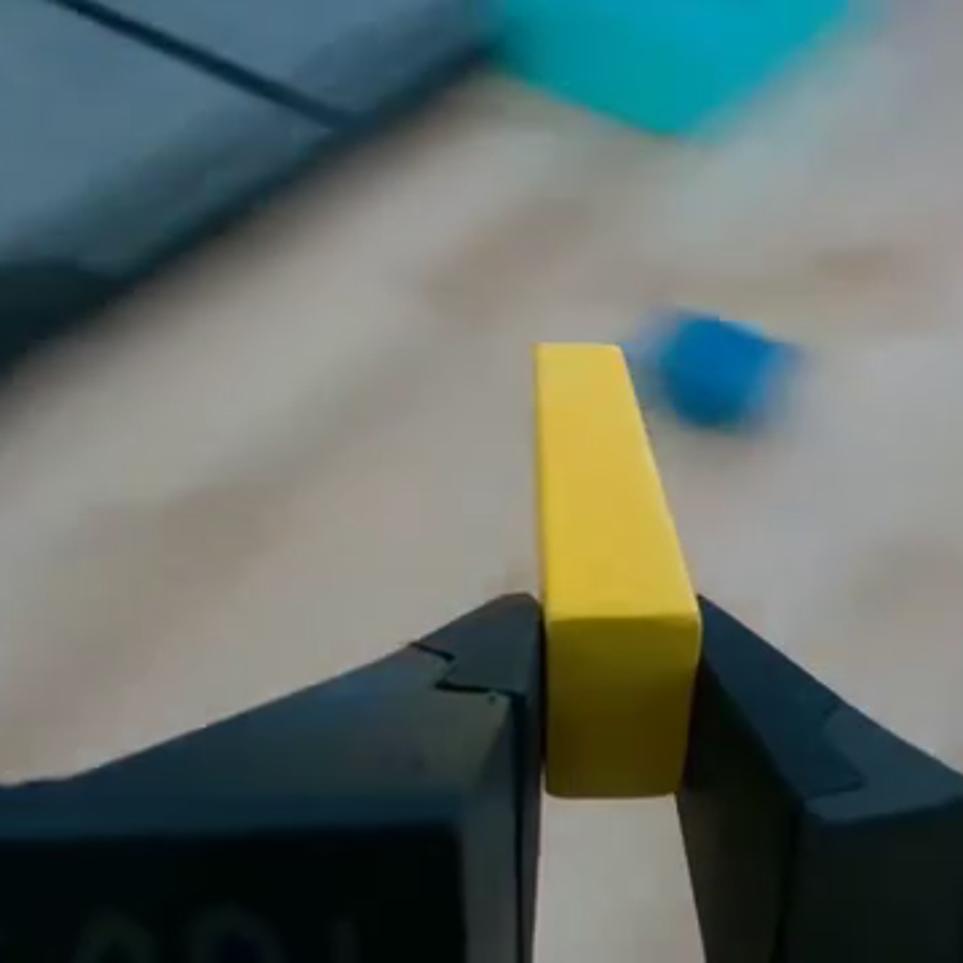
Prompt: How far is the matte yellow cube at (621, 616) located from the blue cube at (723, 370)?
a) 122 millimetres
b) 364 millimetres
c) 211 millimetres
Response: c

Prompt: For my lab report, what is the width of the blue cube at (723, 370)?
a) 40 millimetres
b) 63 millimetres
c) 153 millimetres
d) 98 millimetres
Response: a

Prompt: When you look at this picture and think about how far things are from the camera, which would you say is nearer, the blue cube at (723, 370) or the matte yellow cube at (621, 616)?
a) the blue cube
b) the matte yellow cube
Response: b

